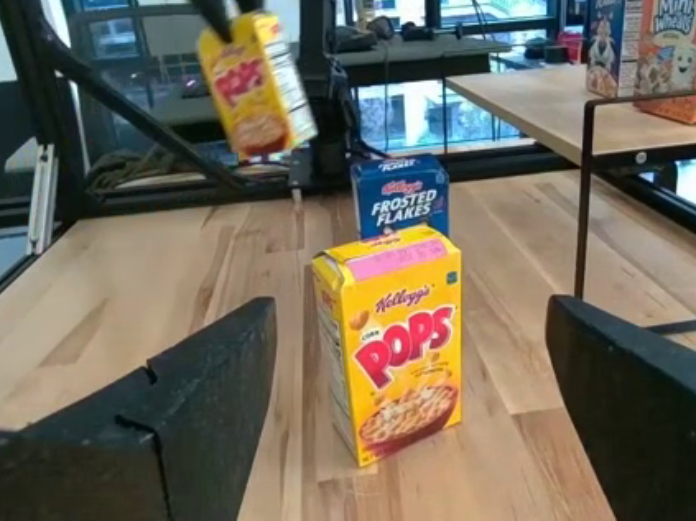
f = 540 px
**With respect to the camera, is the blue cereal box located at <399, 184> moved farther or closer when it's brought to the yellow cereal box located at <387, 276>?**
Closer

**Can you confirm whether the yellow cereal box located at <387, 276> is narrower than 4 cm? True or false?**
False

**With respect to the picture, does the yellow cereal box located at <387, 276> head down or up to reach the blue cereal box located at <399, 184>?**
Up

